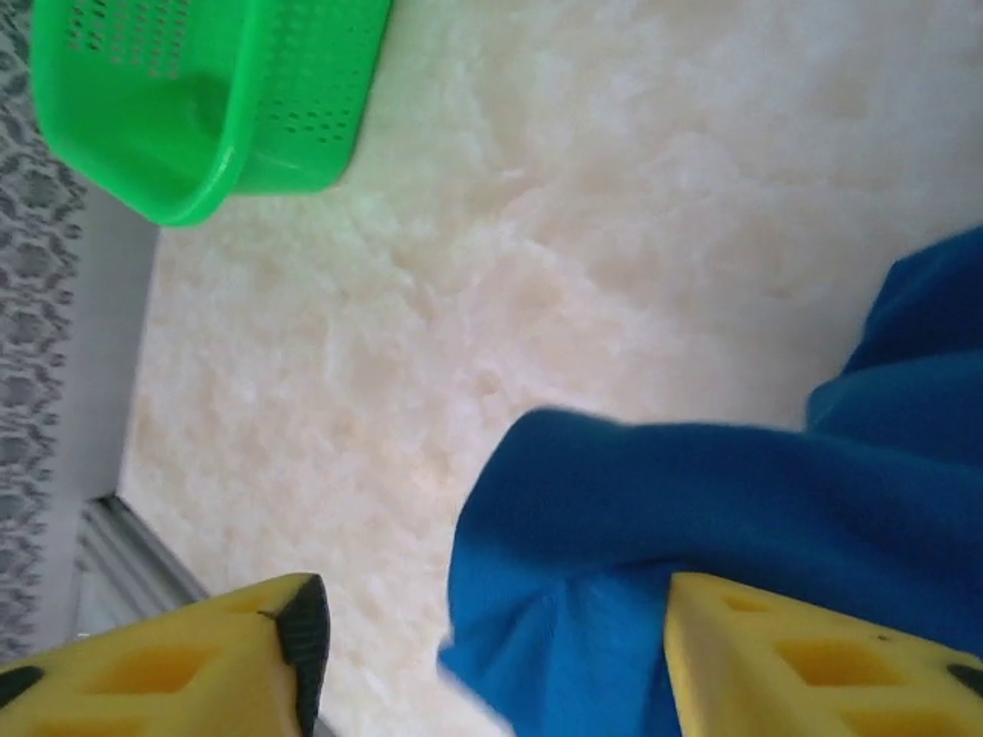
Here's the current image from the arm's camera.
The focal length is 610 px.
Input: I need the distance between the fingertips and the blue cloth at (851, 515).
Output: Right now, the blue cloth is 2.2 in from the gripper tips.
